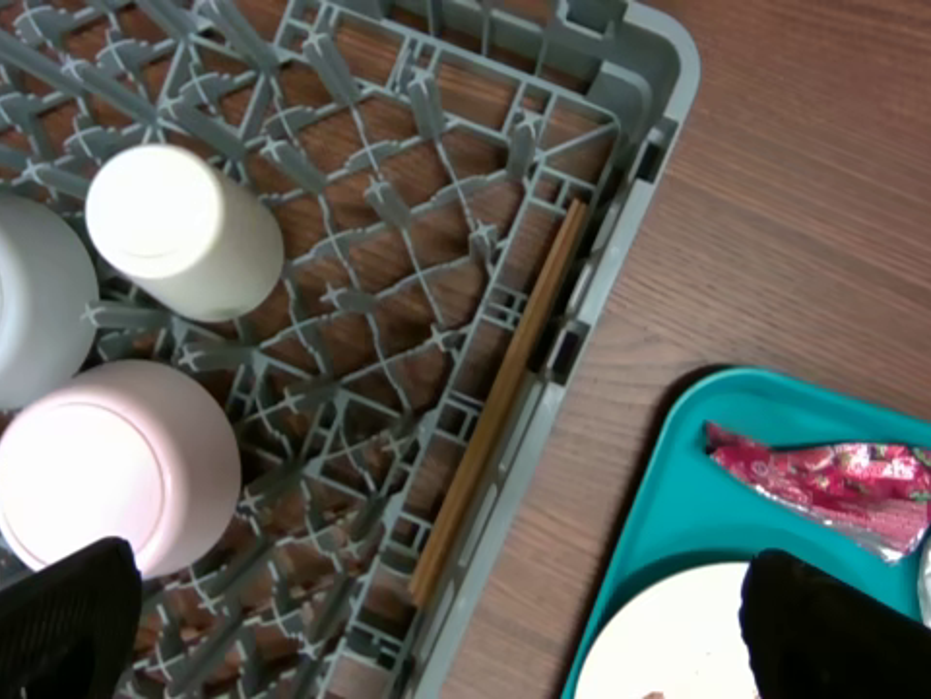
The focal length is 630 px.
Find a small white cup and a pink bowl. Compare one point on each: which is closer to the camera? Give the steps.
Small white cup: pixel (185, 233), depth ≈ 26.2 cm
Pink bowl: pixel (115, 490), depth ≈ 29.1 cm
Comparison: 26.2 < 29.1
Closer: small white cup
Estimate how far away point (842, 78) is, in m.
0.367
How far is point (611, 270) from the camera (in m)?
0.269
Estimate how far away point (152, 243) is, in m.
0.260
